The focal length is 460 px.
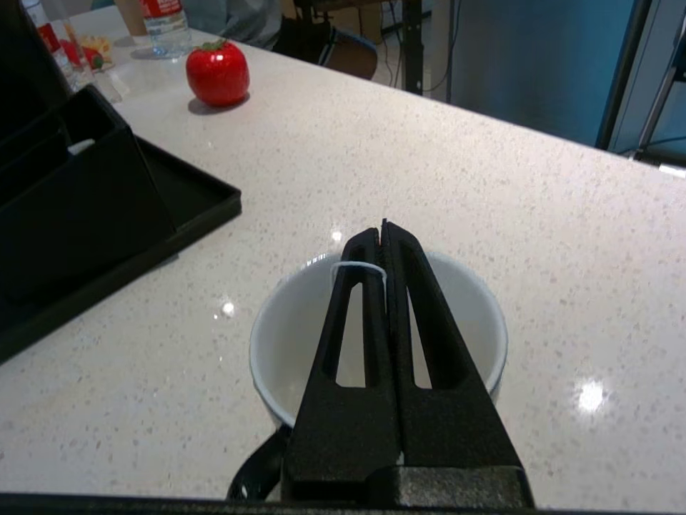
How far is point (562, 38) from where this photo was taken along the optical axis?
1.374m

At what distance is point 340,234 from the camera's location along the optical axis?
0.360 m

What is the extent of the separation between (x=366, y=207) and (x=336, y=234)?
0.040 meters

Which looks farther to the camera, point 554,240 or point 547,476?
point 554,240

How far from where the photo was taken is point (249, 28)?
45.79 inches

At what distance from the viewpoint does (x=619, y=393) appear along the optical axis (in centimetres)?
23.5

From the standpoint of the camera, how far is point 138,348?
0.303m

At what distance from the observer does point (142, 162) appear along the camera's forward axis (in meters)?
0.317

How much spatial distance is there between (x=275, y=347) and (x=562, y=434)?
0.152 meters

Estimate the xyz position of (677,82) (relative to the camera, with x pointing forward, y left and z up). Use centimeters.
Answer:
(104.4, -76.9, 40.1)

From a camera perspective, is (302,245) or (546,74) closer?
(302,245)

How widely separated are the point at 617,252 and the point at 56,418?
0.371 metres

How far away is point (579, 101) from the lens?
142.9cm

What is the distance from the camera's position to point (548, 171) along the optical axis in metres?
0.384

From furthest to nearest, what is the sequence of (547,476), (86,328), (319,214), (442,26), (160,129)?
(442,26), (160,129), (319,214), (86,328), (547,476)

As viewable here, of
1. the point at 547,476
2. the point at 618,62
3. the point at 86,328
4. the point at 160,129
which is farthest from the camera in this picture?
the point at 618,62

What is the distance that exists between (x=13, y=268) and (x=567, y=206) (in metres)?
0.396

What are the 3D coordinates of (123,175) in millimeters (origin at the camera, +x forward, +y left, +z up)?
(313, 150, 56)

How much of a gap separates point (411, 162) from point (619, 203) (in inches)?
6.77

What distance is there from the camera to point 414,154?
0.432 meters

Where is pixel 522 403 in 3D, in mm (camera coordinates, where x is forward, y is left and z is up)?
(240, -94, -76)

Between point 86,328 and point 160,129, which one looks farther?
point 160,129

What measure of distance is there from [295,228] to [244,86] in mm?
282
